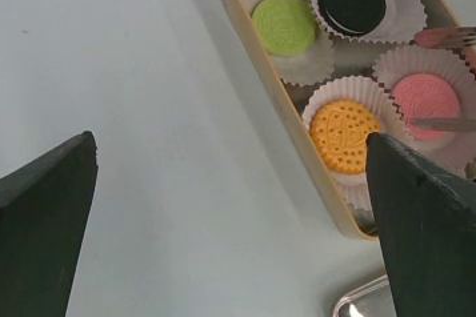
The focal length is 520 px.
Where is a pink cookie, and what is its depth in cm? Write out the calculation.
Position in the image: (428, 95)
Opposite edges: (404, 117), (454, 92)
Apparent size = sqrt((454 - 404)**2 + (117 - 92)**2) = 56 px
Physical size ~ 3.6 cm
Distance from the camera = focal length * physical size / apparent size = 520 * 3.6 / 56 = 33.4 cm
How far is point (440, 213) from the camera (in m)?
0.096
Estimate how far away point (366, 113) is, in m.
0.331
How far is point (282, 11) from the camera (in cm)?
35.7
